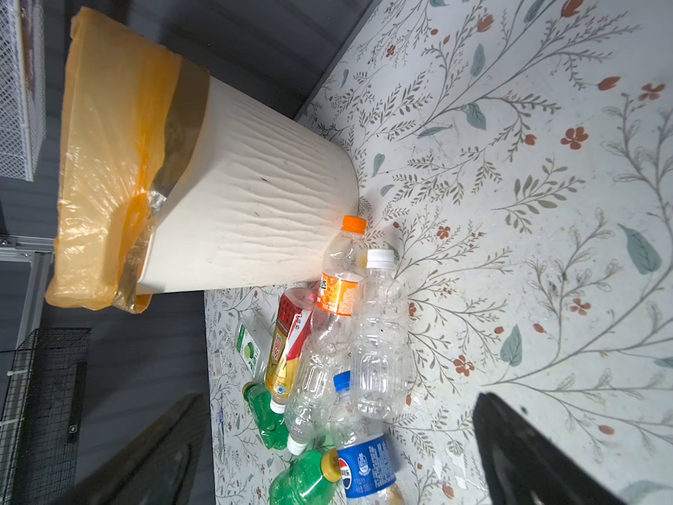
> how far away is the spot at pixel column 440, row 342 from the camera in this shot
Somewhere near 0.296 meters.
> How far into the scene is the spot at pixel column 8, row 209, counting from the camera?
0.621 meters, roughly.
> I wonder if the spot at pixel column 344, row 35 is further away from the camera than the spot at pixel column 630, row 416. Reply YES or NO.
YES
